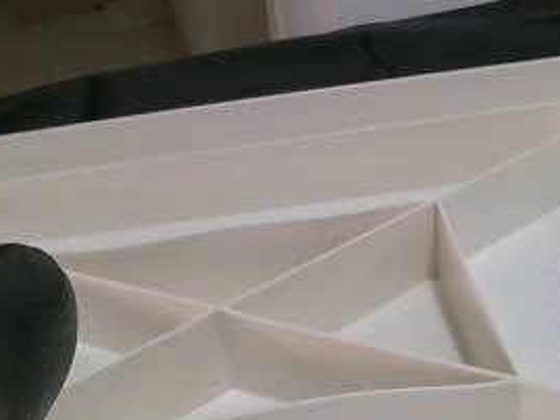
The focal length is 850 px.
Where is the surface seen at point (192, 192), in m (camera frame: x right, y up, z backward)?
(-0.037, 0.007, -0.354)

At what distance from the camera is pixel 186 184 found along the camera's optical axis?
0.353m

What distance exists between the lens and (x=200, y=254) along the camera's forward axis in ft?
0.995

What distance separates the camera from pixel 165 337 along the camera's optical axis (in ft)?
0.819

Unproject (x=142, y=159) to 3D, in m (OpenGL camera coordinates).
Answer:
(-0.059, 0.022, -0.359)

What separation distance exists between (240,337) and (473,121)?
157 millimetres

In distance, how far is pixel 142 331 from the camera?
269mm

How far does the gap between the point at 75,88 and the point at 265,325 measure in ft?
1.113

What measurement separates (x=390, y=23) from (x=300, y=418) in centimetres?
43.7

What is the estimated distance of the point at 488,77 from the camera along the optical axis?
405 millimetres

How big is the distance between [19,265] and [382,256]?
209 millimetres

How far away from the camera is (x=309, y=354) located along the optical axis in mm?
246

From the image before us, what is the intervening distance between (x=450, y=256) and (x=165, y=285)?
0.100 metres

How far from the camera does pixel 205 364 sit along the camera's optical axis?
259 mm

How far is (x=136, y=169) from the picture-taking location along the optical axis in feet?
1.164

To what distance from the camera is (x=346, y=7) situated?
2.036 ft

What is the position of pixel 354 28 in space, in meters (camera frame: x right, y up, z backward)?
(0.054, 0.131, -0.608)
